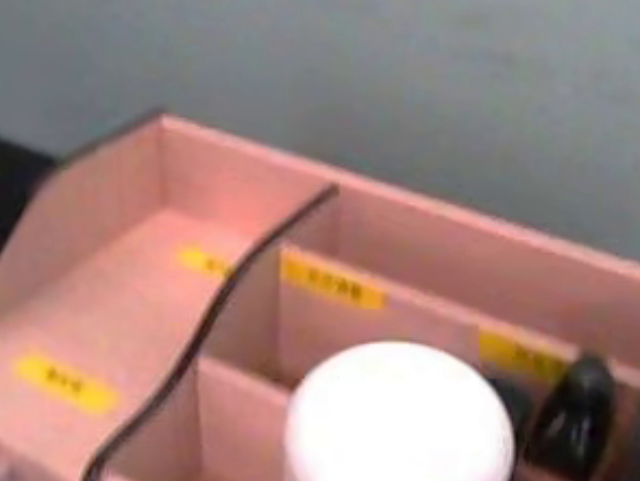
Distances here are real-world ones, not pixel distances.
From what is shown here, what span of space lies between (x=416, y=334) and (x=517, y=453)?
7.0 centimetres

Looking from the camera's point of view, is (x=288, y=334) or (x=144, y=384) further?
(x=288, y=334)

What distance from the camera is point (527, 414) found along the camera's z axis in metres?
0.29

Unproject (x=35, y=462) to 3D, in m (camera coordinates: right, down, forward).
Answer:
(-0.106, 0.083, 0.319)

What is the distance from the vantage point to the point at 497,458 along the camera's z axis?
0.387ft

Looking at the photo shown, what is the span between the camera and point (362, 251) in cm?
41.4

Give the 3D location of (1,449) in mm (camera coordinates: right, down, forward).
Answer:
(-123, 81, 330)

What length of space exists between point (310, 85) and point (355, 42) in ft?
0.15

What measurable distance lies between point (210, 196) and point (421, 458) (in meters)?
0.35

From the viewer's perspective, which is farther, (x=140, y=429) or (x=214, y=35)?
(x=214, y=35)

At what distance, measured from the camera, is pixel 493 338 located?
0.33 m

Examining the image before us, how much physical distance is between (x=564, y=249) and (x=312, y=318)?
112 mm

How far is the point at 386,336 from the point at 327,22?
23.1cm

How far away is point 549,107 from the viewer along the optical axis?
0.47 metres

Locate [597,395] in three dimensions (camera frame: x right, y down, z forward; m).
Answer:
(0.091, 0.051, 0.279)

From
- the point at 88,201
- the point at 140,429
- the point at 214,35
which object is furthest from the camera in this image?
the point at 214,35

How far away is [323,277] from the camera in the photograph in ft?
1.19

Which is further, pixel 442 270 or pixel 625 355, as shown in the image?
pixel 442 270

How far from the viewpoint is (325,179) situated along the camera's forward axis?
40.7 cm

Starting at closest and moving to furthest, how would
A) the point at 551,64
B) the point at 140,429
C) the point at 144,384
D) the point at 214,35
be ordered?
the point at 140,429
the point at 144,384
the point at 551,64
the point at 214,35

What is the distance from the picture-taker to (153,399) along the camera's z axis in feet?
1.06

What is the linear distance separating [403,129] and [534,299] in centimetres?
17.9

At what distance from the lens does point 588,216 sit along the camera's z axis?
1.590 feet
